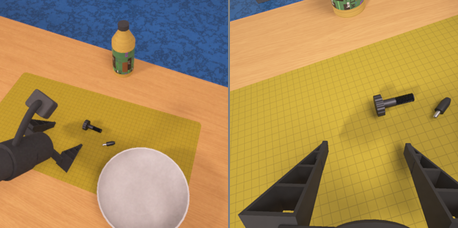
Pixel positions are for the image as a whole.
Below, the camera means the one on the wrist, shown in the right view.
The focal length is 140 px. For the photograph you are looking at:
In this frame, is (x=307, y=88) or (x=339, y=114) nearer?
(x=339, y=114)

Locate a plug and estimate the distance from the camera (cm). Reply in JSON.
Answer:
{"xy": [442, 106], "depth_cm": 17.0}

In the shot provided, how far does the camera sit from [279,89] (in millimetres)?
249

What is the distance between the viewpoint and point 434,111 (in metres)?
0.182

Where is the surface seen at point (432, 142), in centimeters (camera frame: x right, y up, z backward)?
(10.9, -3.5, -16.9)

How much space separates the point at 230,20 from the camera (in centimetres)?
166.9

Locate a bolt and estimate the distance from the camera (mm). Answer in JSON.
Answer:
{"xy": [390, 102], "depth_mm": 179}

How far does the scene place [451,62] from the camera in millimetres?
201

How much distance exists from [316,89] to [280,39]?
0.490 feet

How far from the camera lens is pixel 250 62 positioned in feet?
0.948

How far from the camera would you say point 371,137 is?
188 millimetres

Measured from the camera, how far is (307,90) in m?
0.237

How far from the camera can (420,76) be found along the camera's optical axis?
204mm

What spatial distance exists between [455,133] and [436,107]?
39mm

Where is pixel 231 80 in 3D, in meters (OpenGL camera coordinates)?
(-0.203, 0.062, -0.281)

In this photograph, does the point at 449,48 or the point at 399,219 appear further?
the point at 449,48

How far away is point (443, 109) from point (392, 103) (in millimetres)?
64

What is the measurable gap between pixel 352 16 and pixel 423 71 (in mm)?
176
